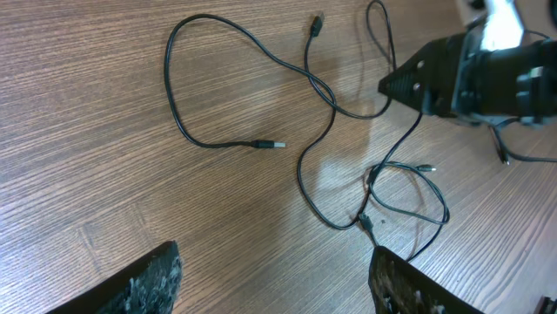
Q1. Could you tell me how far apart pixel [103, 221] and pixel [80, 179] really are in millimetres? Reply in plain English.
A1. It comes to 34 mm.

Q2. Can you tell how far the counter located at [104, 191] is from the camera in millimetres? Reply in plain English.
A2. Estimated at 205 mm.

Q3. Pixel [80, 179] or pixel [257, 117]: which one is nearer the camera? Reply in plain English.
A3. Pixel [80, 179] is nearer.

Q4. Depth reading at pixel [319, 90] in millimetres? Reply in plain English.
A4. Depth: 320 mm.

Q5. Along the viewing direction, how far away is pixel [103, 221] in millimetres? Reply in plain English.
A5. It's about 202 mm away.

Q6. What's the depth of pixel [356, 69] in this frame in millimetres? Reply in plain English.
A6. It's 359 mm away.

